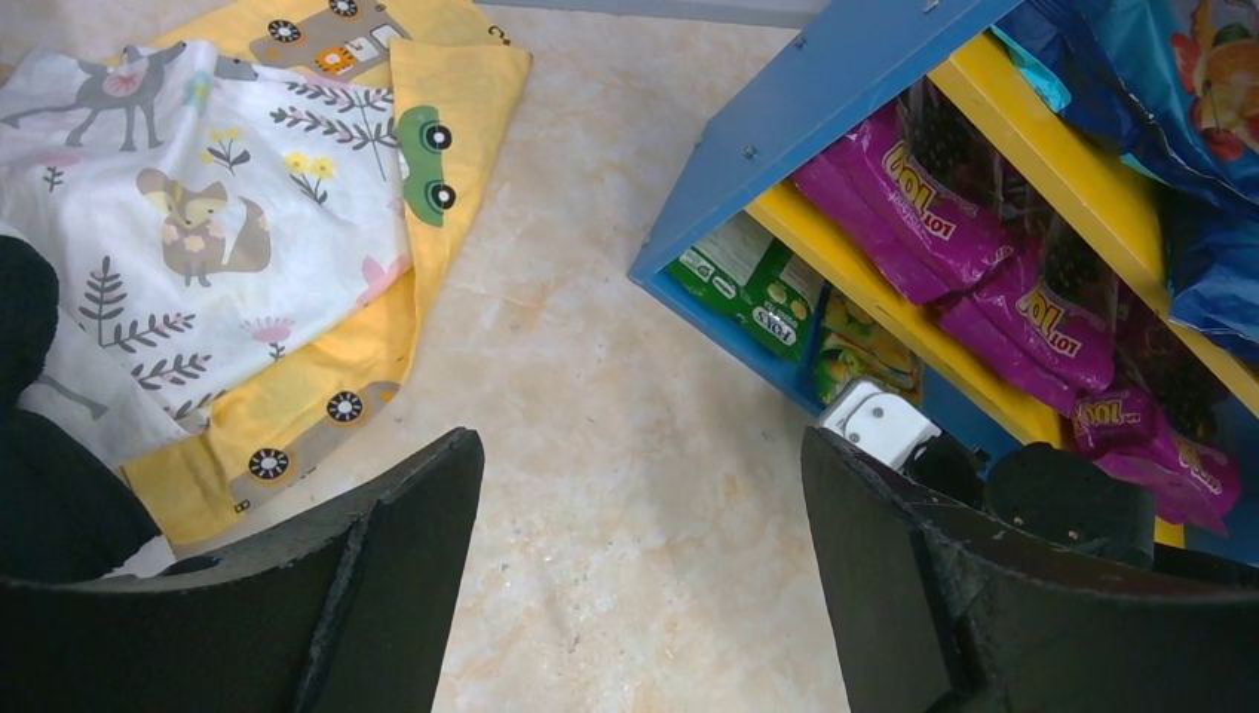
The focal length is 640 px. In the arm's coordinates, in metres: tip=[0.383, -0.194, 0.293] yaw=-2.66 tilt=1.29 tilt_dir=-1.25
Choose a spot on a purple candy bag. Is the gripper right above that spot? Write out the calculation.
Purple candy bag: pixel (824, 181)
Going straight down, the gripper lands at: (413, 542)
Offset right in the image ≈ 0.171 m
Offset up in the image ≈ 0.195 m
Image right, in the arm's axes = (cos(yaw), sin(yaw)) = (cos(-2.66), sin(-2.66)) = (-0.886, -0.463)
Image up, in the arm's axes = (-sin(yaw), cos(yaw)) = (0.463, -0.886)
Move = offset right * image right + offset up * image up = 0.171 * (-0.886, -0.463) + 0.195 * (0.463, -0.886) = (-0.061, -0.252) m
New position = tip + move = (0.383, -0.194) + (-0.061, -0.252) = (0.322, -0.446) m
Distance to move = sqrt((-0.061)^2 + (-0.252)^2) = 0.259 m
Lined up (within 0.02 m)? 0.259 >= 0.02, so no
